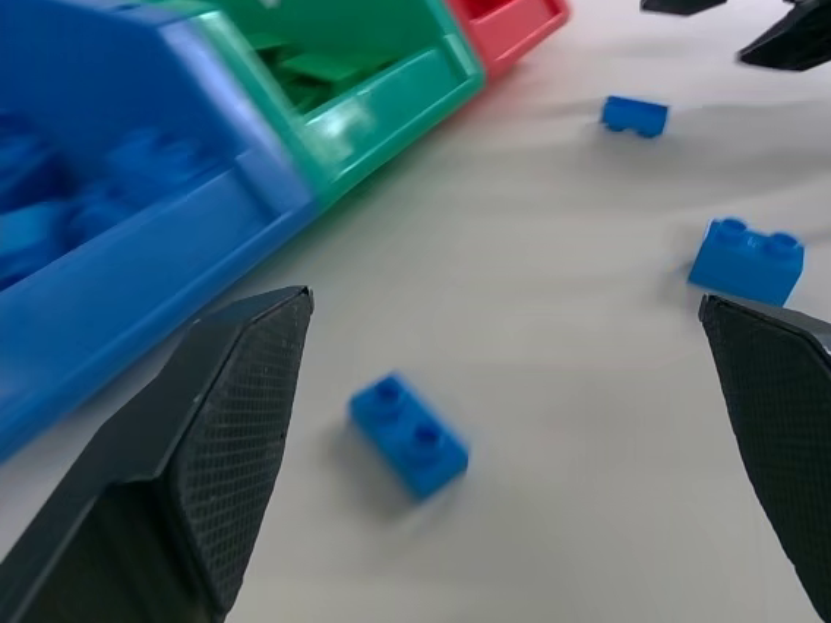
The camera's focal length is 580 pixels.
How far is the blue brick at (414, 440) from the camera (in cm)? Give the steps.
Actual span ~ 3.2 cm
Edge pixels: (370, 386), (448, 481)
Span in pixels = sqrt((448 - 370)**2 + (481 - 386)**2) = 123 px
Depth = focal length * actual span / span in pixels = 580 * 3.2 / 123 = 15.1 cm
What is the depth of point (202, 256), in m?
0.155
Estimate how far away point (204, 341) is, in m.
0.073
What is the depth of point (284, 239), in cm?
17.7
